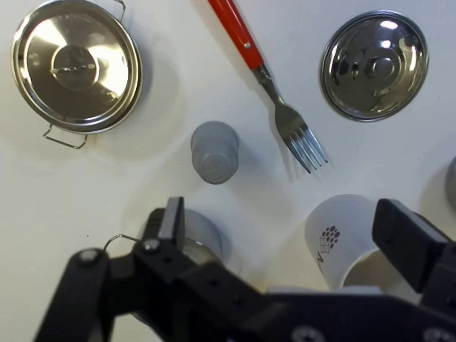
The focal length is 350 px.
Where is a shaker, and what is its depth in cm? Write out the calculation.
Location: (214, 141)
Edge pixels: (192, 152), (237, 152)
Apparent span = 237 - 192 = 45 px
Real span ≈ 3.5 cm
Distance from the camera = focal length · real span / apparent span = 350 · 3.5 / 45 = 27.2 cm
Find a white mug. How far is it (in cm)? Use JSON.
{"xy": [339, 222], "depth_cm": 29.8}
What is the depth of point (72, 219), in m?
0.350
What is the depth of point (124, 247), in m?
0.359
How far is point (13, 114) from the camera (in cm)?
31.8
